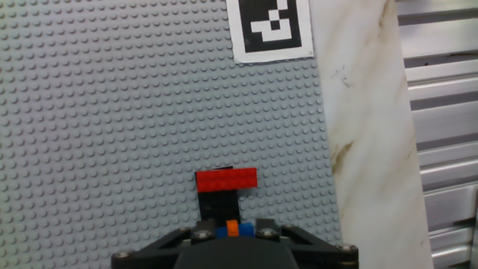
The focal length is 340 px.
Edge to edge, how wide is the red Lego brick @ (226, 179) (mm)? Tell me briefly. In reality, the red Lego brick @ (226, 179) is 17 mm wide.
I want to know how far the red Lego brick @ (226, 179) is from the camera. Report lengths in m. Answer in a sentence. Looking through the camera, the red Lego brick @ (226, 179) is about 0.269 m away.
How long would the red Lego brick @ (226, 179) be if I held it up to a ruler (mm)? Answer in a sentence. The object referred to as the red Lego brick @ (226, 179) is roughly 48 mm long.
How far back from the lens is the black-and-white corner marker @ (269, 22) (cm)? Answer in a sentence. The z-distance from the camera to the black-and-white corner marker @ (269, 22) is 28.8 cm.
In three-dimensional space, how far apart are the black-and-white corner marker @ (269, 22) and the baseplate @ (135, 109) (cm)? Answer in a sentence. The vector from the black-and-white corner marker @ (269, 22) to the baseplate @ (135, 109) has a length of 13.4 cm.
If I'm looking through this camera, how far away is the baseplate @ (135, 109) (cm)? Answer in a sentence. From the viewpoint of this photo, the baseplate @ (135, 109) is 27.0 cm away.
